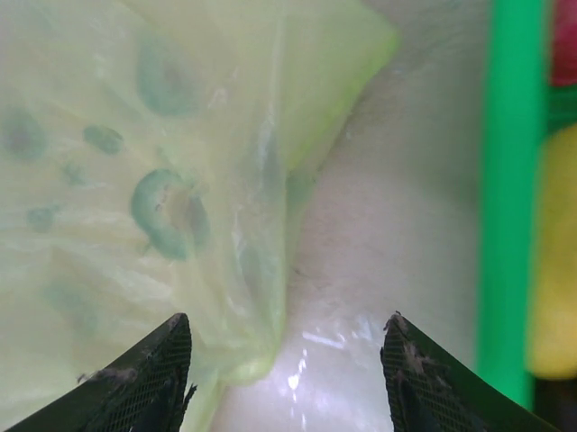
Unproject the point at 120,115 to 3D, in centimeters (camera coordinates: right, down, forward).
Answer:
(-11.5, -6.8, 24.4)

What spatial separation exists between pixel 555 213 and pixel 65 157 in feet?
0.968

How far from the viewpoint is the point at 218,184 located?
23.1 centimetres

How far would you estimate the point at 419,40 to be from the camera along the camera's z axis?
8.32 inches

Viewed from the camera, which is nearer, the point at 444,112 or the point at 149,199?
the point at 444,112

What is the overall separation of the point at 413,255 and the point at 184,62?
19.3 centimetres

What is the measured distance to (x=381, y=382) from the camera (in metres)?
0.213

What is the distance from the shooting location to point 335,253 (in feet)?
0.718

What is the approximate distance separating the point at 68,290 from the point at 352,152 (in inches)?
8.58

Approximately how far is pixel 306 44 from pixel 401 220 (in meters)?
0.124

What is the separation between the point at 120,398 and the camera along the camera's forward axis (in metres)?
0.061

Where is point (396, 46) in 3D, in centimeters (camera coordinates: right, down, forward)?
(6.6, -10.1, 21.4)

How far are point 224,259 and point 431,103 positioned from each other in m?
0.160

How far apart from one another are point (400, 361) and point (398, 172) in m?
0.149

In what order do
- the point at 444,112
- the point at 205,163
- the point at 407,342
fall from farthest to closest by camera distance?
1. the point at 205,163
2. the point at 444,112
3. the point at 407,342

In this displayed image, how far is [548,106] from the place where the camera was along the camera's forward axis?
19.5 centimetres

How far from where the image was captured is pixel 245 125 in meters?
0.229

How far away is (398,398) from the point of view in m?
0.083

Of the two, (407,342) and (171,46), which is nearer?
(407,342)

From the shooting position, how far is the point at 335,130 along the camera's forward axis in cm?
21.9

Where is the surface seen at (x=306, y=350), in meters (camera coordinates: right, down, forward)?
(0.013, 0.086, 0.221)

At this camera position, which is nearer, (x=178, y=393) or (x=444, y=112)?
(x=178, y=393)

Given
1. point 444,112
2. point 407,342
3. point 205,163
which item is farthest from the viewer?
point 205,163
